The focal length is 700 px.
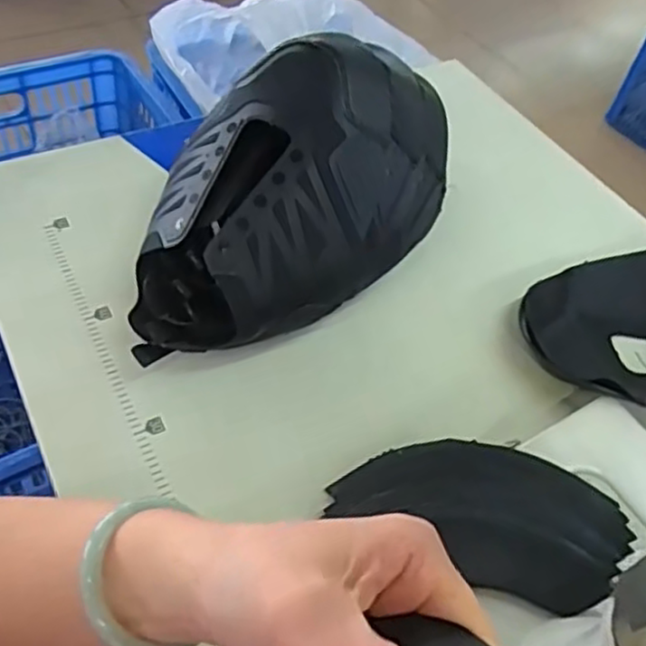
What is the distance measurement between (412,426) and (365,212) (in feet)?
0.463

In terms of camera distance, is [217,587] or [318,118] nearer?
[217,587]

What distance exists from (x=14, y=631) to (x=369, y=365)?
0.263 m

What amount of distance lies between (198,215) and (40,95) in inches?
26.29

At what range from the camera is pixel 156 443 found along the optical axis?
438mm

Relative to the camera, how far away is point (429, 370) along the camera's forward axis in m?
0.488

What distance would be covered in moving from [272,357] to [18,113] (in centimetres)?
70.8

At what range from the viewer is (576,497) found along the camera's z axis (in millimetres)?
411

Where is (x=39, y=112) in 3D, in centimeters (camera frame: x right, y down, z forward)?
(-41.5, -30.9, 98.7)

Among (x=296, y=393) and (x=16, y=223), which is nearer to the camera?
(x=296, y=393)

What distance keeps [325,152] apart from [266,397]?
6.54 inches

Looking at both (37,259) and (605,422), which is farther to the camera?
(37,259)

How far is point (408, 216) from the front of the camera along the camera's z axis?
0.489m

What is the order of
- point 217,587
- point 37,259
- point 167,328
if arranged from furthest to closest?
point 37,259
point 167,328
point 217,587

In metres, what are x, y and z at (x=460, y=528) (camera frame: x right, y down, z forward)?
(0.077, 0.115, 0.404)

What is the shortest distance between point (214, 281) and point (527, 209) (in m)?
0.320

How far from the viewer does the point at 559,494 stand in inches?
16.19

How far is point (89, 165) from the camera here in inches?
22.69

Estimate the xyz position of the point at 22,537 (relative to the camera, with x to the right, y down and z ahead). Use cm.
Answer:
(-12.9, 9.1, 30.1)

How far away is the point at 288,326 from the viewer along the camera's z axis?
0.470 m

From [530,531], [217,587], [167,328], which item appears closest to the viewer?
[217,587]

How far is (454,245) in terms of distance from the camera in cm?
56.8

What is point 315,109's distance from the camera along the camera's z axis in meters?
0.439
